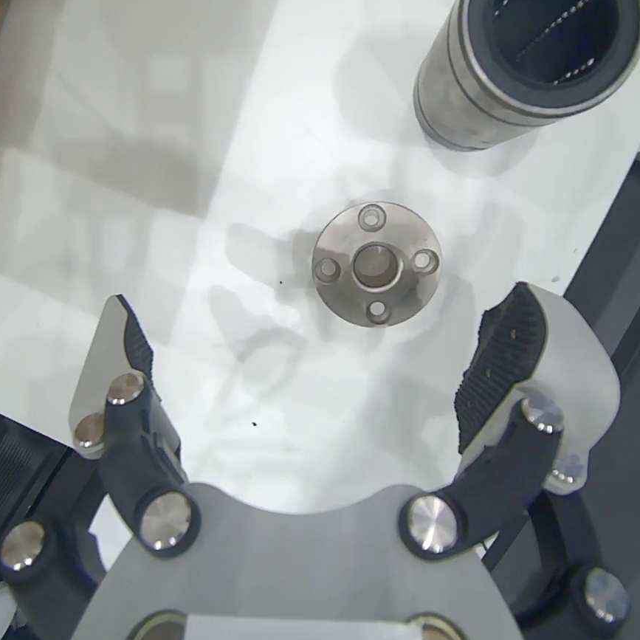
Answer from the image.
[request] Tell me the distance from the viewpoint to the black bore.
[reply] 12.0 cm.
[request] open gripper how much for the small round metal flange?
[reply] 5.6 cm.
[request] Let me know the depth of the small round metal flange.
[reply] 15.6 cm.
